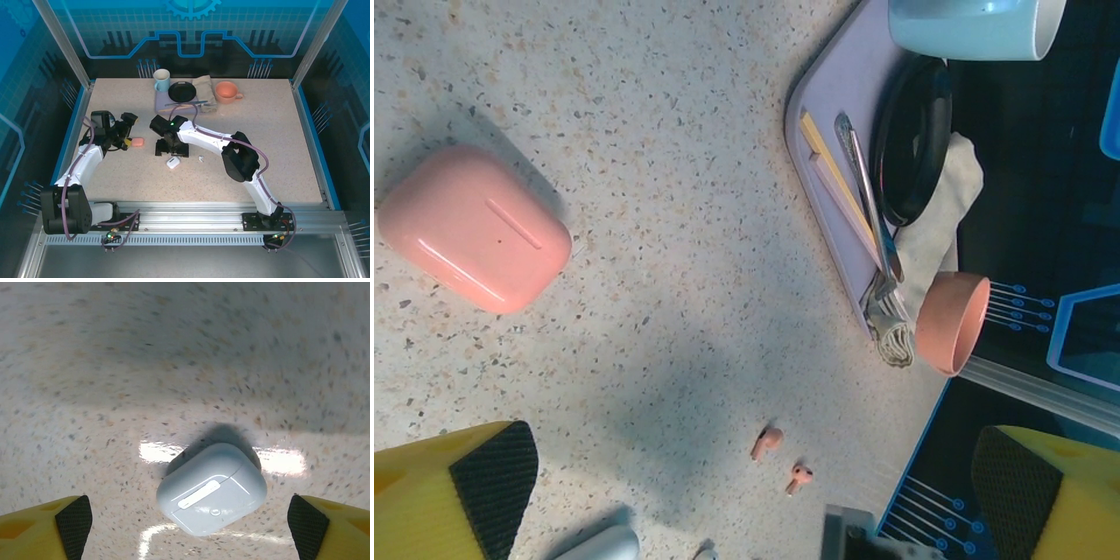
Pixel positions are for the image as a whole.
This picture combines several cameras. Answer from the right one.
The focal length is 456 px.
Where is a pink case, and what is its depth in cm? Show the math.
Location: (474, 227)
Endpoints: (436, 278), (519, 179)
Apparent size = sqrt((519 - 436)^2 + (278 - 179)^2) = 129 px
Real size ≈ 4.3 cm
Distance = focal length * real size / apparent size = 456 * 4.3 / 129 = 15.2 cm
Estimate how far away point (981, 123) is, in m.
0.501
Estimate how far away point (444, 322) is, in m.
0.170
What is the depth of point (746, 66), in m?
0.252
